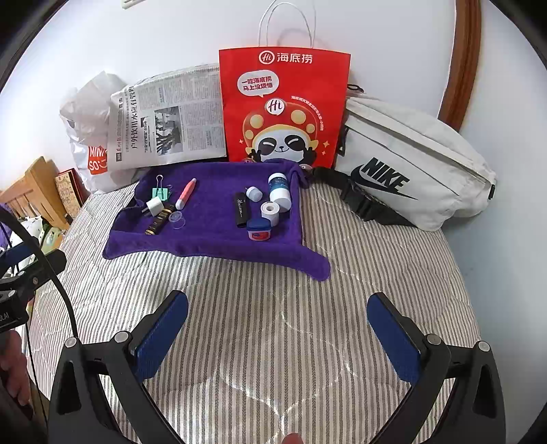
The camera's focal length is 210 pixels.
the spot at pixel x=136, y=277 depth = 28.0 centimeters
the spot at pixel x=224, y=91 camera depth = 31.5 centimeters
the spot at pixel x=204, y=279 camera distance = 28.6 centimeters
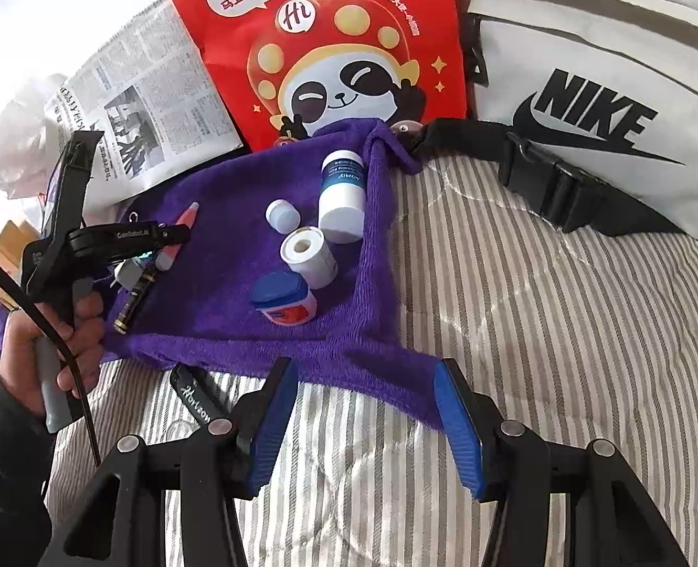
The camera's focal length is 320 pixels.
the spot at pixel x=271, y=402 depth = 8.9 centimeters
the spot at pixel x=604, y=293 camera depth = 15.6 centimeters
the spot at pixel x=234, y=77 camera distance = 24.4 centimeters
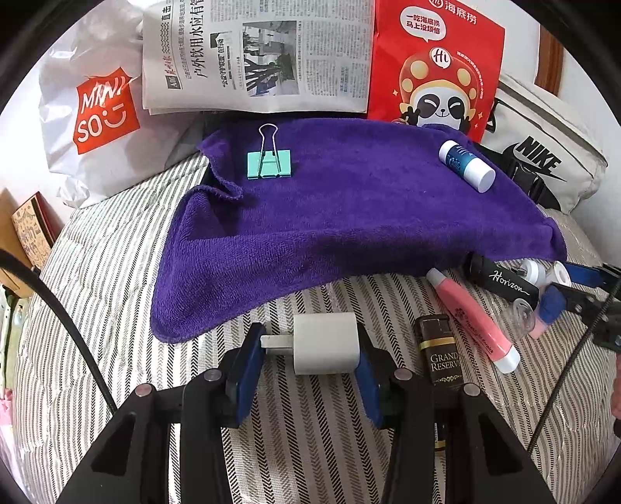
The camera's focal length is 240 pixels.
the spot at pixel x=130, y=202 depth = 21.1 centimeters
the spot at pixel x=205, y=342 camera depth = 12.1 centimeters
the spot at pixel x=249, y=374 camera distance = 8.4 centimeters
